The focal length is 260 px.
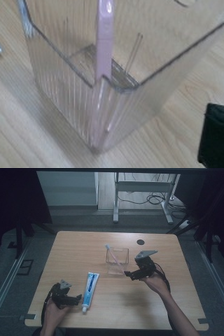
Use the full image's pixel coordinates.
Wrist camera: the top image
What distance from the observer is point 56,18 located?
0.704ft

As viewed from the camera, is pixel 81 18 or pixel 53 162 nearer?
pixel 53 162

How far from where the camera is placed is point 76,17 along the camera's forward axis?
0.234 metres

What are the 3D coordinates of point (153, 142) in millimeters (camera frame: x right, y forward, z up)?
(34, 232, -50)

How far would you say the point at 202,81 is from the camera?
0.278 m

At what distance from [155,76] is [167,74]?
16 millimetres

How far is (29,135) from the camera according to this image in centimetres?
21.5

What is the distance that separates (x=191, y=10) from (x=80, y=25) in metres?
0.101

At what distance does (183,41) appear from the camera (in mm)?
200

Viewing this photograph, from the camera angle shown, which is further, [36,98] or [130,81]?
[130,81]

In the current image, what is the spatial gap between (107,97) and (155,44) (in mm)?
92

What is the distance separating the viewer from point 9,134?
212mm

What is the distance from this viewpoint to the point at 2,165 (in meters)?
0.197

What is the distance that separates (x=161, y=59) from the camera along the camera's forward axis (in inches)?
8.87

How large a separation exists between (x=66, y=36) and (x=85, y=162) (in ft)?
0.369

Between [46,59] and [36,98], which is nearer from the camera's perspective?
[46,59]

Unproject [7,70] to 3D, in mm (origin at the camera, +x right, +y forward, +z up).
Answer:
(-103, 248, 14)
